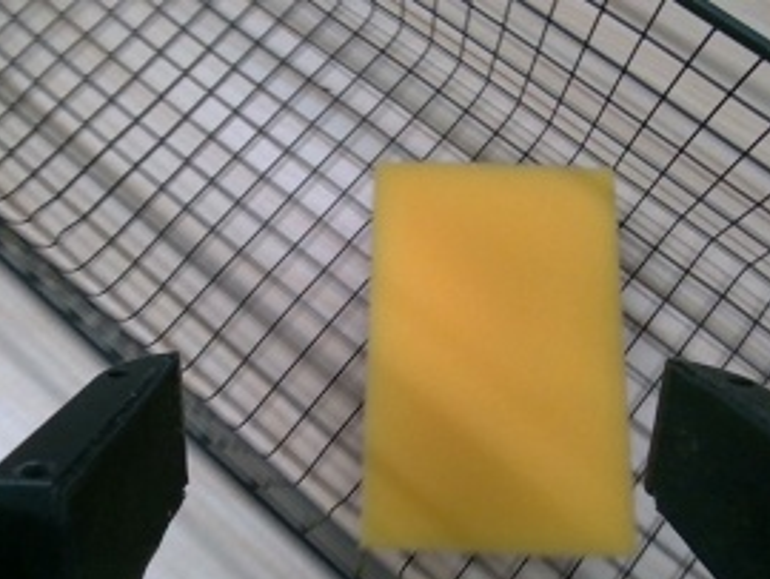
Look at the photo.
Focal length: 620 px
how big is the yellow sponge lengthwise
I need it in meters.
0.104
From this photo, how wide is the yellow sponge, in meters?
0.066
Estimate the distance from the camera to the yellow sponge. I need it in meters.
0.158
